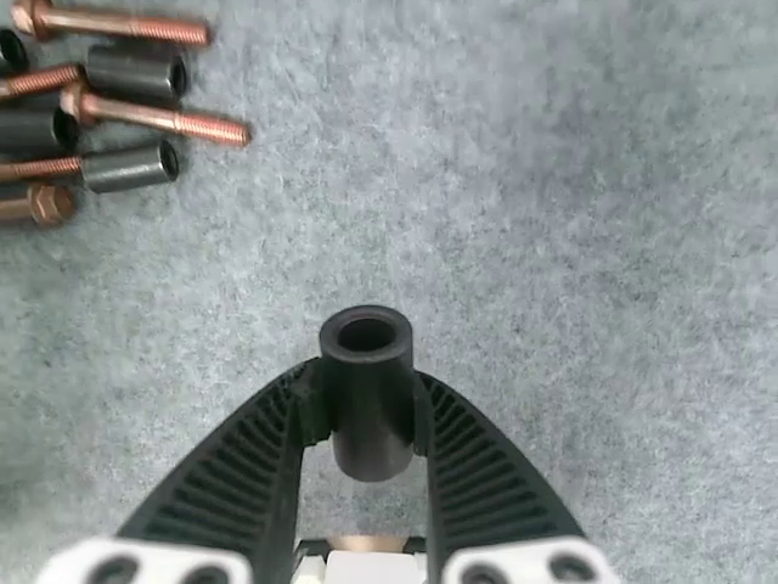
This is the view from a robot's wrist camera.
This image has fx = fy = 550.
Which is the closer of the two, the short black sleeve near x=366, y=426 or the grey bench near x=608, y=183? The short black sleeve is nearer.
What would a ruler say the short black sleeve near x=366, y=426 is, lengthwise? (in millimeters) I make the short black sleeve near x=366, y=426 about 43 mm.
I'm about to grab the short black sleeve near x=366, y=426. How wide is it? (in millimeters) I'd estimate 18 mm.
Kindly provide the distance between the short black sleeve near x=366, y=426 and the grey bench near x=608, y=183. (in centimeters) roughly 17.6 cm
